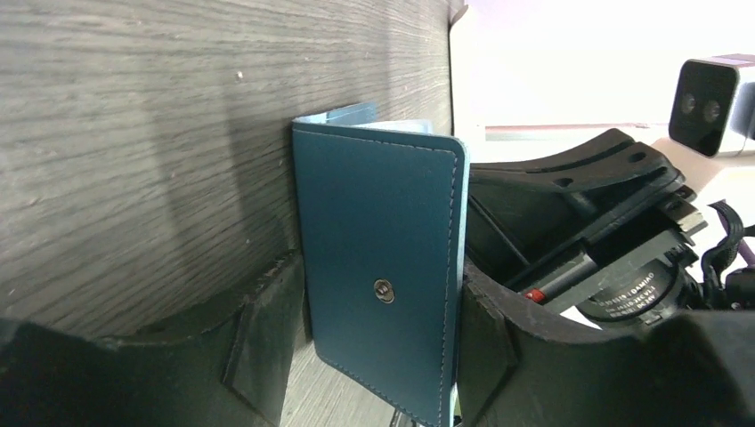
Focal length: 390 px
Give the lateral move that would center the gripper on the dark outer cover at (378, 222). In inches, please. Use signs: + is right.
+0.1
